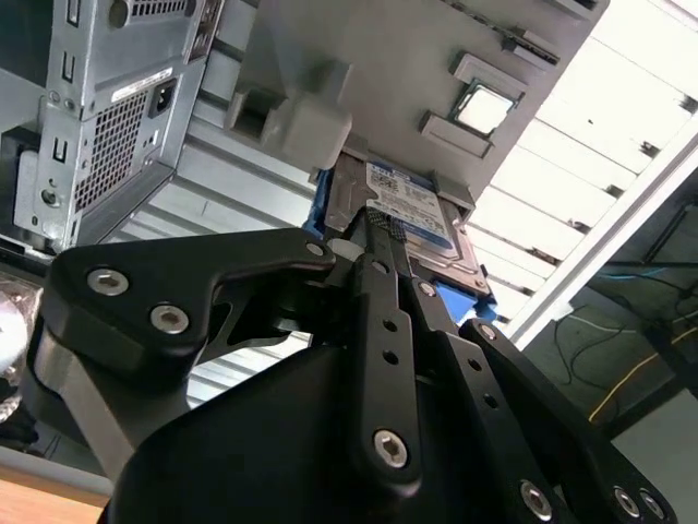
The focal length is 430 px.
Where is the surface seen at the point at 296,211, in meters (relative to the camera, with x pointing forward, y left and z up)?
(0.392, 0.046, 0.044)

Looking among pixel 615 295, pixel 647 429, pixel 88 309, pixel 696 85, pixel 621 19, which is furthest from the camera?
pixel 647 429

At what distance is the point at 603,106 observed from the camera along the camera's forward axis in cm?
33.4

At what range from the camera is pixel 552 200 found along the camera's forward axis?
37.7 cm

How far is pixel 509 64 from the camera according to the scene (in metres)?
0.310

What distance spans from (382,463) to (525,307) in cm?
41.8

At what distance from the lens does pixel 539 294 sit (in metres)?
0.430

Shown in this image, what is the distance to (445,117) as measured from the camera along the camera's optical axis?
33.4 centimetres

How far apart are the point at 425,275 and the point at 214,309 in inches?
6.21

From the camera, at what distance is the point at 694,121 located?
0.336 metres

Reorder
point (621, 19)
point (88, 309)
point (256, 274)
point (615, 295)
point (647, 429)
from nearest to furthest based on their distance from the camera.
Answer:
point (88, 309) < point (256, 274) < point (621, 19) < point (615, 295) < point (647, 429)

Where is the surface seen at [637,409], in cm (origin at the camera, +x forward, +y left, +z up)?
(166.9, -113.4, -58.5)

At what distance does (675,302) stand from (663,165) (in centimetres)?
134.1

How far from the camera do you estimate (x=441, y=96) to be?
32.6 centimetres

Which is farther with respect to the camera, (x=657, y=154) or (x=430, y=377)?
(x=657, y=154)

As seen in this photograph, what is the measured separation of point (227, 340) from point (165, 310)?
0.029 metres

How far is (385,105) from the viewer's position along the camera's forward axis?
33.1 cm

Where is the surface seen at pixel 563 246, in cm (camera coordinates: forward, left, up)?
(40.0, -20.1, 1.3)

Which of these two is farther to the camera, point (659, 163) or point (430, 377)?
point (659, 163)

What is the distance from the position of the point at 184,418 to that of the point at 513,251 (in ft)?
1.279

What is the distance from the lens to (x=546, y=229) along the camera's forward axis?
39.2cm

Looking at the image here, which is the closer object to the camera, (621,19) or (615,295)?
(621,19)

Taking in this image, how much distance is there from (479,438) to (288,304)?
0.178 ft
